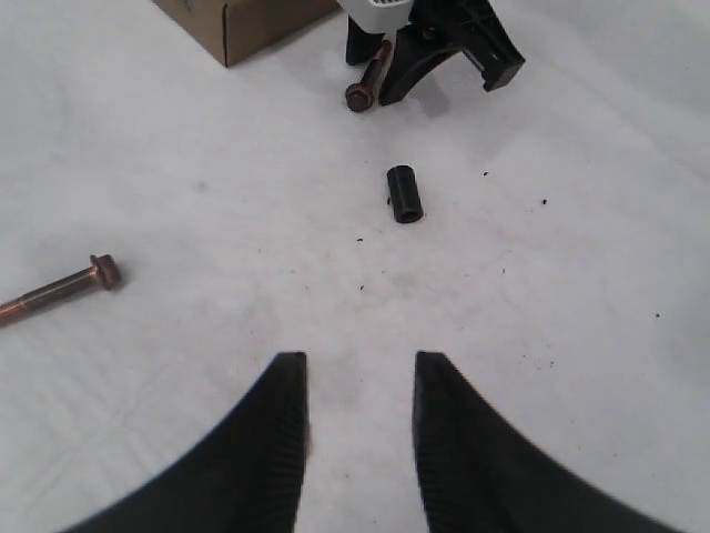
[request] If I'm looking through this camera, how far away is pixel <556, 364> in cm?
[reply] 31.9
[request] What is the depth value of the black sleeve at pixel <405, 195> in cm?
[reply] 33.8
[request] Compute the depth of pixel <564, 444> in camera coordinates. In cm, please.
[reply] 29.8
[request] What's the range from the camera to pixel <131, 318> in cm?
[reply] 28.7
[request] Say the depth of pixel <602, 33>. In cm, please.
[reply] 47.2
[request] Can you measure pixel <602, 33> to the black sleeve at pixel <405, 195> in cm?
[reply] 27.0
[request] which of pixel <558, 492> and pixel <588, 304> does the camera see from farther away
[reply] pixel <588, 304>
